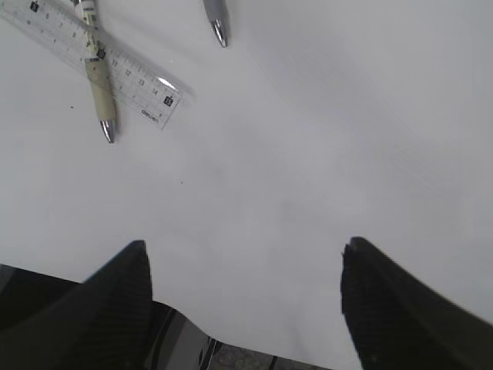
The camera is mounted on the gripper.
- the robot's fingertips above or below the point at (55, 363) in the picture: above
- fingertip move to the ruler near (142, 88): left by 6 cm; up by 2 cm; forward by 14 cm
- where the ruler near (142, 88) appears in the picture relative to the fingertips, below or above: above
